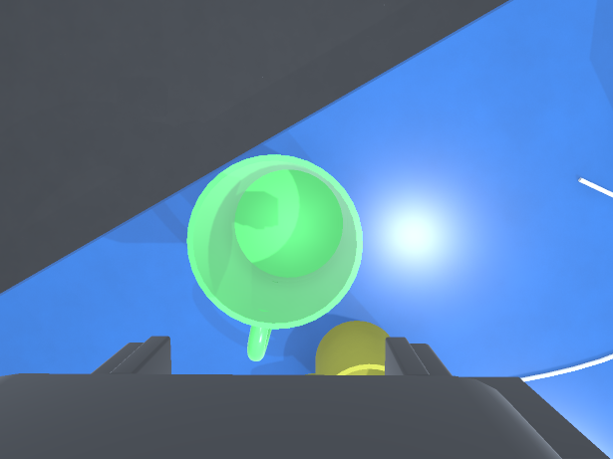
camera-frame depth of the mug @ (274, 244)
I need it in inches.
12.7 inches
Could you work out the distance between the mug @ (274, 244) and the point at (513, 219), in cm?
18.3 centimetres
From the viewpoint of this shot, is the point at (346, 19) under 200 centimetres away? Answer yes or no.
yes
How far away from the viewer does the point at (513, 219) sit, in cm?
32.1 centimetres
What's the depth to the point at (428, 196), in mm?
321 millimetres
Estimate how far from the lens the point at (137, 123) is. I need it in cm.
96.1 centimetres
